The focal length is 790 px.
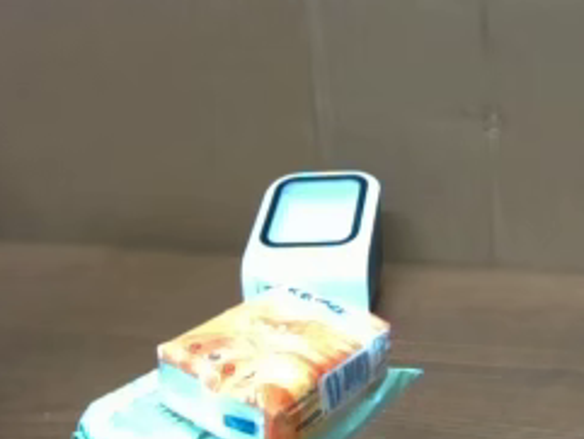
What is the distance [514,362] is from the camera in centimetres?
48.9

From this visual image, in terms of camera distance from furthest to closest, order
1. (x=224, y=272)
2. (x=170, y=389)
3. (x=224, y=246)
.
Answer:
(x=224, y=246) > (x=224, y=272) > (x=170, y=389)

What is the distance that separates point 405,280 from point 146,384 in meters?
0.371

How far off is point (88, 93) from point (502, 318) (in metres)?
0.447

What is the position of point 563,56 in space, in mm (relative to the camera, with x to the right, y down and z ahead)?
(197, -118, 560)

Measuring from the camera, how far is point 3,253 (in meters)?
0.834

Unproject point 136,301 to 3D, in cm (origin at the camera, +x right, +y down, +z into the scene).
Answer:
(-12.5, 7.0, 67.2)

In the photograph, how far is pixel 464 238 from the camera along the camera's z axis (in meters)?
0.644

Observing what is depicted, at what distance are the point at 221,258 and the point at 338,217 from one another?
19.3 cm

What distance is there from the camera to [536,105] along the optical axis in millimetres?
581

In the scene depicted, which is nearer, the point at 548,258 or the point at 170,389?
the point at 170,389

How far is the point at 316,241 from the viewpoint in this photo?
1.834 ft

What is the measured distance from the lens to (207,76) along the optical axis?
0.710m

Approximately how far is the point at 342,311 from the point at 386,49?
0.364 meters

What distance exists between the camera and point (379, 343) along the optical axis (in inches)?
11.68

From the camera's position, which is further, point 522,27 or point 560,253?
point 560,253

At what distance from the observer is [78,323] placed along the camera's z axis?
64.5 centimetres

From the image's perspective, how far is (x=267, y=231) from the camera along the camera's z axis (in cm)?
58.1

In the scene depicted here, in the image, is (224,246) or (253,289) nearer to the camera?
(253,289)

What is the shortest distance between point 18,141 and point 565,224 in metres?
0.546

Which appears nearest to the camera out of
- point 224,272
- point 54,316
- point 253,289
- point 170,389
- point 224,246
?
point 170,389

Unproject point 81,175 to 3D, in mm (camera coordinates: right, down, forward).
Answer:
(-201, -40, 819)

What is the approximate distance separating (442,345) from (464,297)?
0.077 metres
